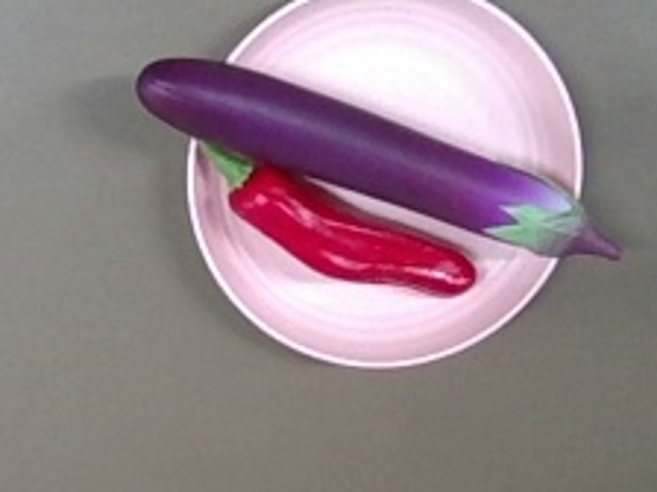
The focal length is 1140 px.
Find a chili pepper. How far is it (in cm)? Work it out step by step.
Position in the image: (347, 244)
Edges: (230, 188), (460, 292)
Span in pixels = √((460 − 230)² + (292 − 188)²) = 252 px
Actual span ≈ 12.9 cm
Distance from the camera = focal length × actual span ÷ span in pixels = 1140 × 12.9 ÷ 252 = 58.4 cm
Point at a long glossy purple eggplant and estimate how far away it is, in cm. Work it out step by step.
Position in the image: (309, 133)
Edges: (140, 73), (617, 246)
Span in pixels = √((617 − 140)² + (246 − 73)²) = 507 px
Actual span ≈ 24.6 cm
Distance from the camera = focal length × actual span ÷ span in pixels = 1140 × 24.6 ÷ 507 = 55.3 cm
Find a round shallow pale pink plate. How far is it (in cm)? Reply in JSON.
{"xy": [412, 51], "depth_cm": 58.1}
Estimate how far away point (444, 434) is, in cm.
63.0
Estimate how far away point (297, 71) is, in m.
0.58
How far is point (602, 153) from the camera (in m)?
0.59
